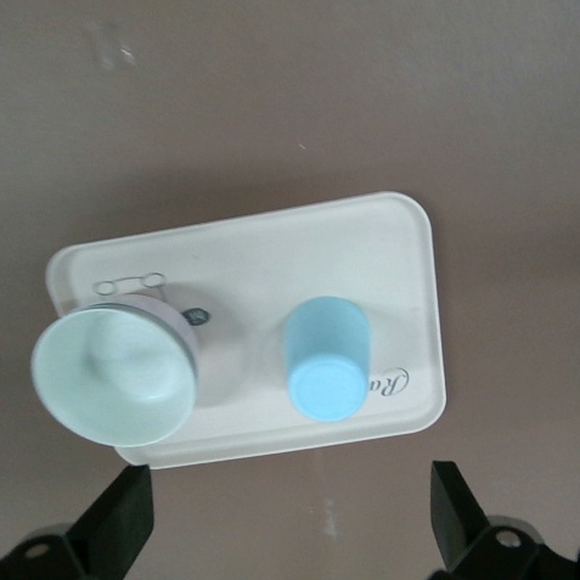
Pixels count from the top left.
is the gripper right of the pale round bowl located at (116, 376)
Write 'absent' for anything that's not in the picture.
yes

